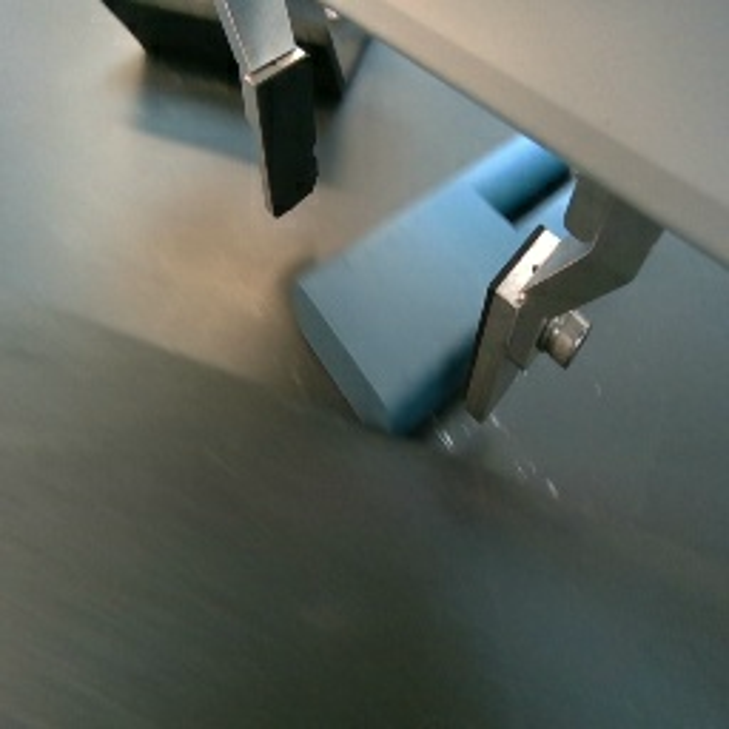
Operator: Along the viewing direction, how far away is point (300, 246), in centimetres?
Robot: I'd estimate 18.2 cm.
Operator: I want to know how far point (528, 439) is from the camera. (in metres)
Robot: Approximately 0.145 m.
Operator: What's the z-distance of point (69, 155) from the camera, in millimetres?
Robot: That's 204 mm.
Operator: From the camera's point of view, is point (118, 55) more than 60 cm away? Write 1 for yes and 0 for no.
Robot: 0
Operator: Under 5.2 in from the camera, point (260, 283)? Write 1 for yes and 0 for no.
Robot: 0
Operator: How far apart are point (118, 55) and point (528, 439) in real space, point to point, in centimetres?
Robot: Around 26.1 cm, point to point.
